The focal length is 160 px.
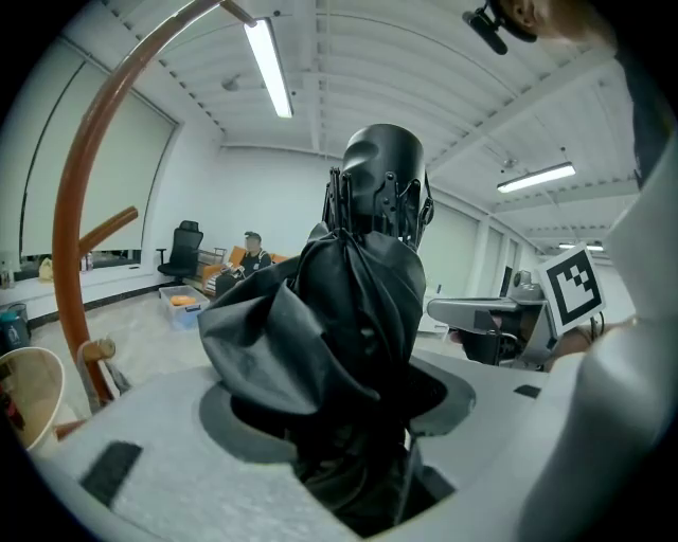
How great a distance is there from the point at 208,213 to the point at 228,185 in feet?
2.108

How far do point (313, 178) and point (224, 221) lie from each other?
1.789 metres

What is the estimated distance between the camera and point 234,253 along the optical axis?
2470 mm

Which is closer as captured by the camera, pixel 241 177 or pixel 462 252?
pixel 241 177

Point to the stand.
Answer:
[79,212]

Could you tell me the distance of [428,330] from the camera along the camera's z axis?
96.19 inches

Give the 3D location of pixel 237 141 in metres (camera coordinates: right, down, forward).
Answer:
(-1.915, -2.425, 2.243)

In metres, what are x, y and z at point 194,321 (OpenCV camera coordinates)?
(-1.572, 0.575, 1.341)

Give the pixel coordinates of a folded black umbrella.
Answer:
(360, 306)

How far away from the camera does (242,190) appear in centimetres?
245.7

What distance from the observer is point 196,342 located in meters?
1.165

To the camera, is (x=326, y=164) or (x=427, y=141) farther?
(x=326, y=164)

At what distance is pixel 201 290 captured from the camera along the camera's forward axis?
2.055 metres

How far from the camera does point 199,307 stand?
54.82 inches

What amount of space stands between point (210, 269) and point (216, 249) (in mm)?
494

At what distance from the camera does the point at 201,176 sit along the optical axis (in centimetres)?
208.9

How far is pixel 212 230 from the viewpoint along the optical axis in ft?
8.092

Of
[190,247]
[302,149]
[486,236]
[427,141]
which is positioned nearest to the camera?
[427,141]

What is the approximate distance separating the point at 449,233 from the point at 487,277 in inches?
58.05
